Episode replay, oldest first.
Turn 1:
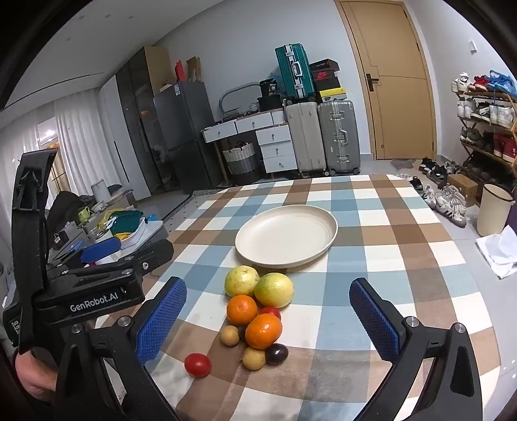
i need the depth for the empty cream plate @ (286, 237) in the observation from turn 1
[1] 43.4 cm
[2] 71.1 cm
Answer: 1
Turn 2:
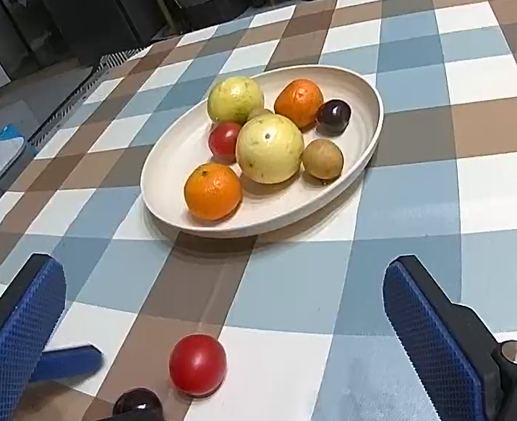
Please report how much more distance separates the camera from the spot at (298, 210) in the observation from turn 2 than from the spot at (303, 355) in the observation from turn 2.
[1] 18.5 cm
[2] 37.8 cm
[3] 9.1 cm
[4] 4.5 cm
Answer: 4
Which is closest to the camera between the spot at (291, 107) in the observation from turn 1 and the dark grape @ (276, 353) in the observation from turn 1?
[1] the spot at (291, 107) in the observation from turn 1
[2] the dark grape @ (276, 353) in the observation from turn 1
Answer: 2
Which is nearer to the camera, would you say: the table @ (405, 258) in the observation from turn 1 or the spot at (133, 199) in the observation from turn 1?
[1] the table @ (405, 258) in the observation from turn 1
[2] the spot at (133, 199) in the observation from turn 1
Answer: 1
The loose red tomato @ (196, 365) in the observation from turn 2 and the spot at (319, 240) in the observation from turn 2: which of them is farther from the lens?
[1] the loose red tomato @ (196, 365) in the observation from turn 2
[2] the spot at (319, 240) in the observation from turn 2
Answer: 2
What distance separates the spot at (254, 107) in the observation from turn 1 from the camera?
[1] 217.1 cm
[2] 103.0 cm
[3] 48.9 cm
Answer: 1
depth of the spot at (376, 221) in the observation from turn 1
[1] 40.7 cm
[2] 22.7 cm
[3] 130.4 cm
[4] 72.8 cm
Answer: 1
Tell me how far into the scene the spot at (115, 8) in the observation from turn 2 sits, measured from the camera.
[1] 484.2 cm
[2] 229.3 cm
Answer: 2
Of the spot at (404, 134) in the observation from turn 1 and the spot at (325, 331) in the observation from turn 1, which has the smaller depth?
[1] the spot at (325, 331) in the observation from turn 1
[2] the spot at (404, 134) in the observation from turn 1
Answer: 1
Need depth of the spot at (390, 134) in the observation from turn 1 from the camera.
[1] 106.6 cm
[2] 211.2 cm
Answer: 2
